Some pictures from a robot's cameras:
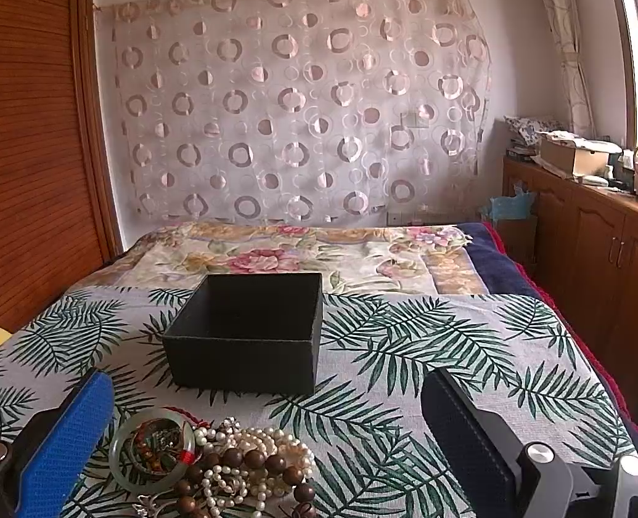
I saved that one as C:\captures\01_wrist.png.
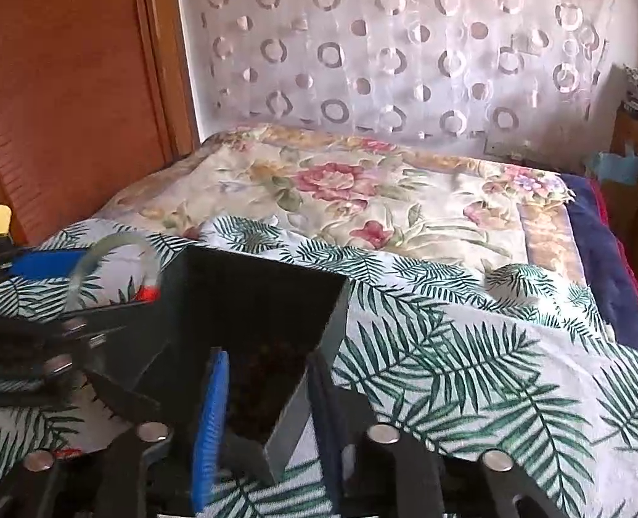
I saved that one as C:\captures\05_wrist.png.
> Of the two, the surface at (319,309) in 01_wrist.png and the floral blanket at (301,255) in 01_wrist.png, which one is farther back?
the floral blanket at (301,255) in 01_wrist.png
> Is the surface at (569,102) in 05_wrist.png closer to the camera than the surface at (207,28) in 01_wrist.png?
yep
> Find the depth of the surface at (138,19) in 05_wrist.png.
about 0.99 m
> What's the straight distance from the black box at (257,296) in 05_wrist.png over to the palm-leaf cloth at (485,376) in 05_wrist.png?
about 0.17 m
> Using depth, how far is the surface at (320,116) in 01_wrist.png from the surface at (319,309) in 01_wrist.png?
about 1.91 m
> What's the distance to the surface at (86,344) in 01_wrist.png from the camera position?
about 0.37 m
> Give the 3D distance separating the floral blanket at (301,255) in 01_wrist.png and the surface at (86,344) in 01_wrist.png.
about 1.01 m
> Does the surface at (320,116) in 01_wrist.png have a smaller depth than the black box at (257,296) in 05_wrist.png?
nope
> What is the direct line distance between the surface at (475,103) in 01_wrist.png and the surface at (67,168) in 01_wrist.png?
about 2.10 m
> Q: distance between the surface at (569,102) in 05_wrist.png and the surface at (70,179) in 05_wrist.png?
about 2.19 m
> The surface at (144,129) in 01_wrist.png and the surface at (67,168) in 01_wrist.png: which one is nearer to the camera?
the surface at (67,168) in 01_wrist.png
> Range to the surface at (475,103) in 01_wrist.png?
about 1.97 m
